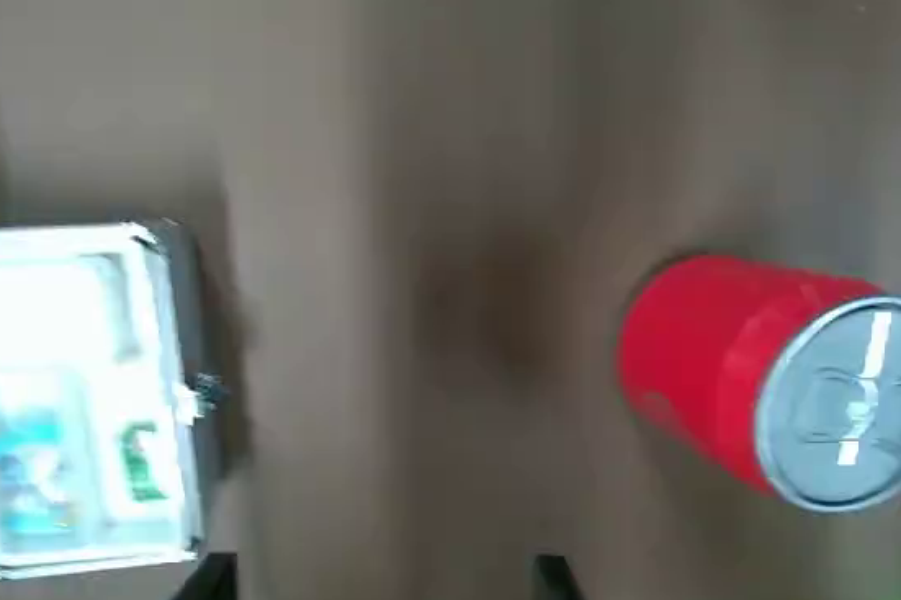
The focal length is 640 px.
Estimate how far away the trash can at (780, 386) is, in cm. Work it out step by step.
True size ≈ 16.9 cm
Edge pixels: (763, 489), (800, 270)
Size in pixels = √((800 - 763)² + (489 - 270)²) = 222 px
Distance = focal length · true size / size in pixels = 640 · 16.9 / 222 = 48.7 cm
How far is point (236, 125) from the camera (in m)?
0.522
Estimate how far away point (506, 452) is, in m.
0.641
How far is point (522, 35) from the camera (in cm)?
54.2
